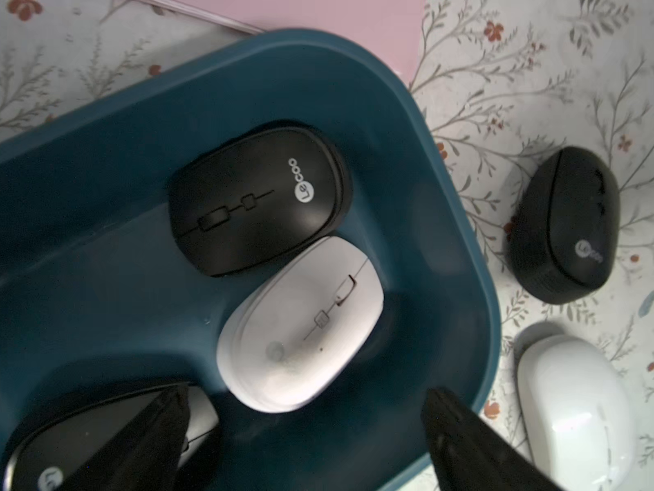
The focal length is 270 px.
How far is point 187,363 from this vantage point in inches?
5.71

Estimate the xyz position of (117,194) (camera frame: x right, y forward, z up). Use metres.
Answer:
(-0.103, 0.125, 0.023)

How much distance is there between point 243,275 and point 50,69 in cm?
14.3

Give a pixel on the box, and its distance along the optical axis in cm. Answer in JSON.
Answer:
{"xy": [462, 255], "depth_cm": 11.8}

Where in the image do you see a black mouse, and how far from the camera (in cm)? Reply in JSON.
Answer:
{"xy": [257, 200], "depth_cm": 12.9}

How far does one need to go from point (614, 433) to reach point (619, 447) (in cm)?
1.1

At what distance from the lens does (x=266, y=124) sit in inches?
5.39

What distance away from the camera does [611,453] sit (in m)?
0.182

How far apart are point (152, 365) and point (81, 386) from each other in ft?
0.117

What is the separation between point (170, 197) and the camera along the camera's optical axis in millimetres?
130

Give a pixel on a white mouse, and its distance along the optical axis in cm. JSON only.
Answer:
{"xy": [300, 327], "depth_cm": 12.8}

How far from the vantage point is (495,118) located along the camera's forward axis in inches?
7.69

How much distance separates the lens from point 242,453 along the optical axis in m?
0.144

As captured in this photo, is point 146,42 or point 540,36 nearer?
point 146,42

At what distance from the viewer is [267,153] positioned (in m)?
0.129

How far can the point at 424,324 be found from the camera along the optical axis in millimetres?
145

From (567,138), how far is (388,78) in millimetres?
175

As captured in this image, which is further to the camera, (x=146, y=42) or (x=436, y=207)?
(x=146, y=42)

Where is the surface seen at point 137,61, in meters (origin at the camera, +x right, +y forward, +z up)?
(-0.104, 0.140, 0.094)

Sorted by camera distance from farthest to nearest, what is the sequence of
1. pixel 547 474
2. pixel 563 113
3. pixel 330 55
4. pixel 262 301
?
pixel 563 113 > pixel 547 474 > pixel 262 301 > pixel 330 55
